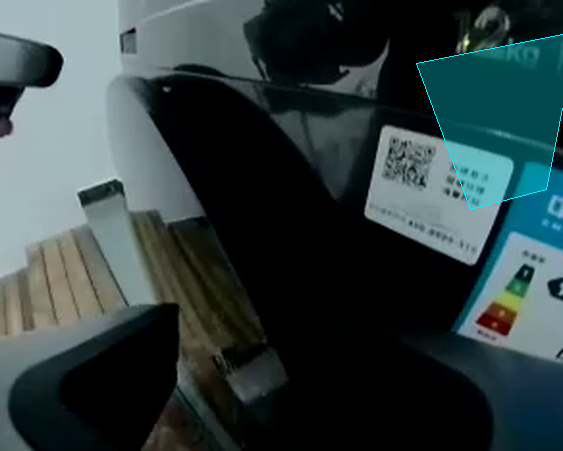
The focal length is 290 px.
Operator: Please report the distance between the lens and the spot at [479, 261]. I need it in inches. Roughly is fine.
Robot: 3
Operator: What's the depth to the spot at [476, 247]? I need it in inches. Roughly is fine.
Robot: 3
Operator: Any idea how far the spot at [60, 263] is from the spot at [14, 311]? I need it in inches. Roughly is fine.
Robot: 12
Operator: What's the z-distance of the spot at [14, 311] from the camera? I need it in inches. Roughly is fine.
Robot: 37
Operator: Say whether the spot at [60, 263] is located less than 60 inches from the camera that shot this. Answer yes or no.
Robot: yes
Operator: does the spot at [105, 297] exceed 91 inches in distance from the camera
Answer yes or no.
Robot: no
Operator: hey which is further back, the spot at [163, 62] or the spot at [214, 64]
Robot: spot at [163, 62]
